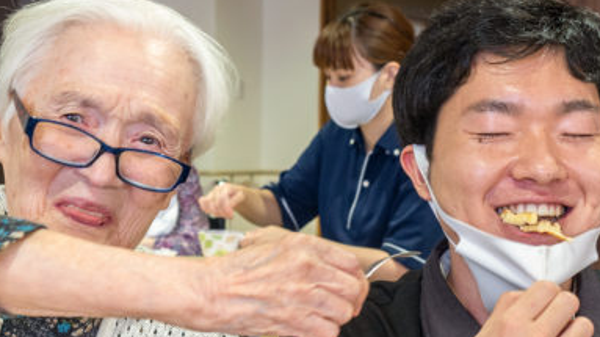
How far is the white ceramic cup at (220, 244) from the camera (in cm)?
297.5
